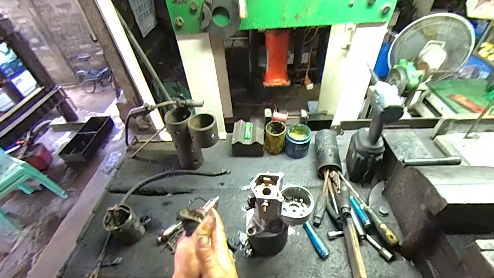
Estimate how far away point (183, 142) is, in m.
0.78
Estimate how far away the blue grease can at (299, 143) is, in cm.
87.7
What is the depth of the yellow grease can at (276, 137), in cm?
87.8
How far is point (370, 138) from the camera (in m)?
0.65
